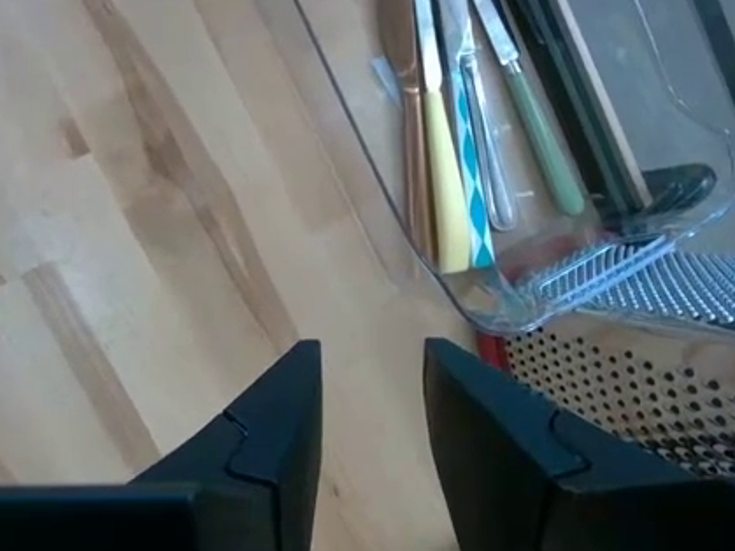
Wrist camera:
[request] Is the surface at (514,246) out past 600 millimeters from the camera? Yes or no?
[reply] No.
[request] Check whether the distance from the camera to the surface at (53,174) is below 500 millimeters. Yes or no?
[reply] Yes.
[request] Guess how far the surface at (499,309) is from the lens. [mm] Roughly is fine. Use a full sentence.
[reply] The camera is separated from the surface at (499,309) by 350 millimeters.
[request] Please give distance of the surface at (499,309) from the surface at (672,153). [mm] Roughly is fine. Use a full sentence.
[reply] The segment joining the surface at (499,309) and the surface at (672,153) has a length of 177 millimeters.
[request] What is the depth value of the surface at (672,153) in mm? Roughly is fine. Use a full sentence.
[reply] Measured from the camera, the surface at (672,153) is 406 millimeters away.
[request] Farther one, the surface at (460,278) or the surface at (92,223)? Use a full sentence.
[reply] Of the surface at (460,278) and the surface at (92,223), the camera is farther from the surface at (460,278).
